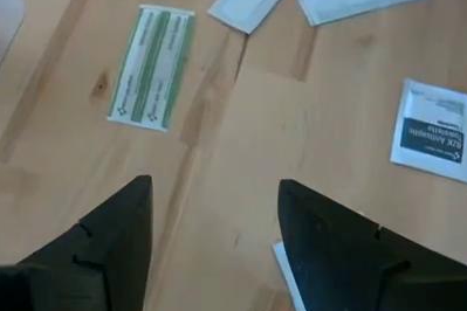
**Distance the end effector must still advance to draw level with the small white packet seen at (438, 118), in cm? Reply in plain English.**
Depth-wise, along the approach, the small white packet seen at (438, 118) lies in front of the fingers by 12.6cm.

**Move the end effector until it points at the greenish strip seen at (155, 48) — how far in each direction, sideways and vertical, in cm? Reply in plain English.**
The planar move that aligns the end effector with the greenish strip seen at (155, 48) is 3.2cm left and 1.8cm up.

**Would the gripper have to move left or right to meet the small white packet seen at (438, 118)? Reply in plain English.**
In the photo, the small white packet seen at (438, 118) is found to the right of the gripper.

**How far is the greenish strip seen at (155, 48) beyond where the jaws currently end, along the gripper axis, in cm? Reply in plain English.**
Along where the gripper points, the separation between its tips and the greenish strip seen at (155, 48) is 16.3cm.

